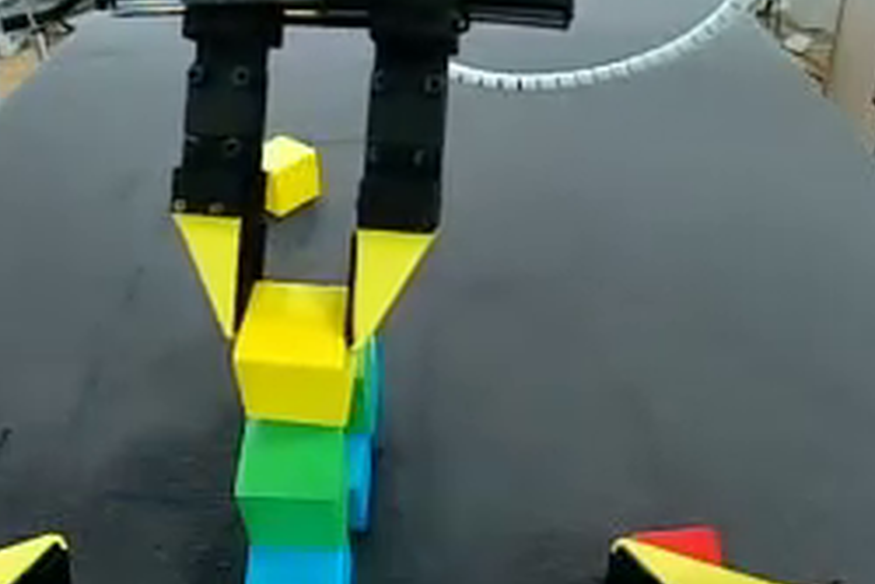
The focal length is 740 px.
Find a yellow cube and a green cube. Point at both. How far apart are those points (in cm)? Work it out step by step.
Yellow cube: pixel (288, 354), depth: about 20.2 cm
Green cube: pixel (288, 459), depth: about 21.5 cm
Offset across the image: about 3.3 cm
Depth offset = 21.5 - 20.2 = 1.3 cm
Distance = sqrt(offset across the image^2 + depth offset^2) = sqrt(3.3^2 + 1.3^2) = 3.5 cm
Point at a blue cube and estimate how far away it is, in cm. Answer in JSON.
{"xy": [295, 582], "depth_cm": 21.1}
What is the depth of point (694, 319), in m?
0.32
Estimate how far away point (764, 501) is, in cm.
24.4
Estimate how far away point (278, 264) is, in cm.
38.0
